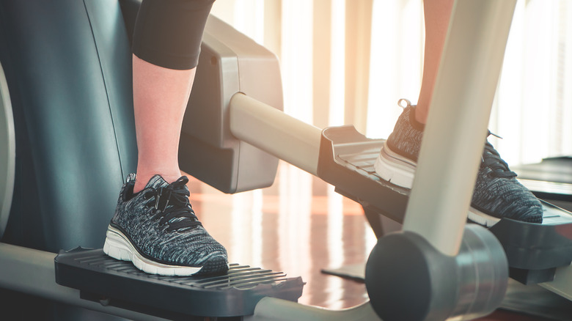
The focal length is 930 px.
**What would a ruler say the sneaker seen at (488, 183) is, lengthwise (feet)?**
The real-world length of the sneaker seen at (488, 183) comes to approximately 0.8 ft.

